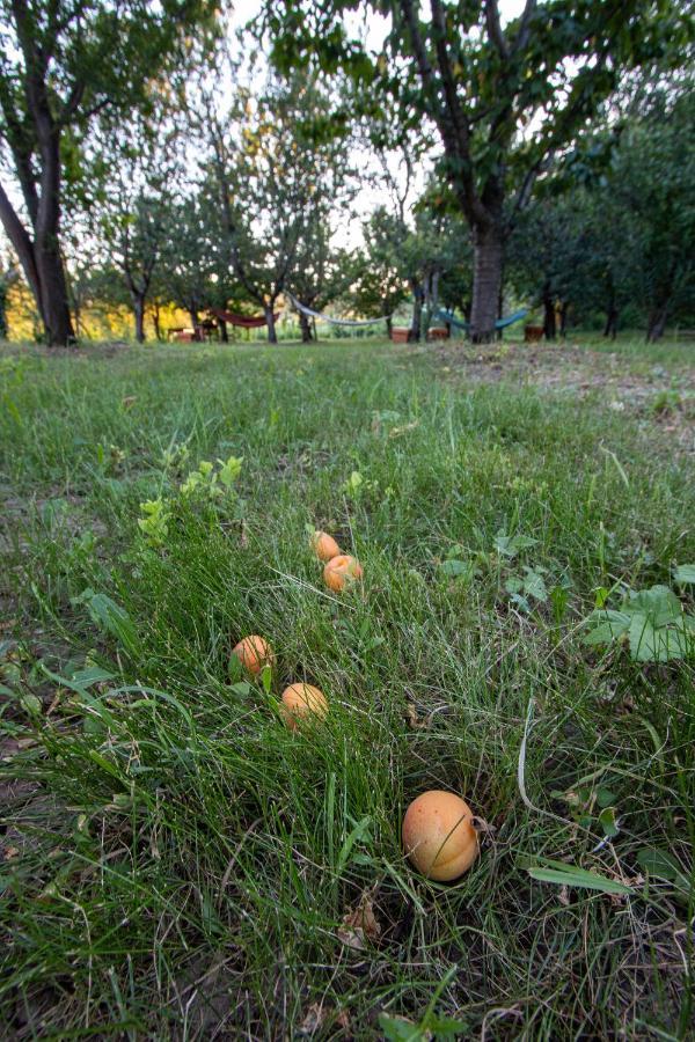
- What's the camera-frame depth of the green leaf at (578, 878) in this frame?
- 29.8 centimeters.
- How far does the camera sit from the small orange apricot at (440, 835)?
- 31.2 centimeters.
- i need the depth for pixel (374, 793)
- 32.5 centimeters.
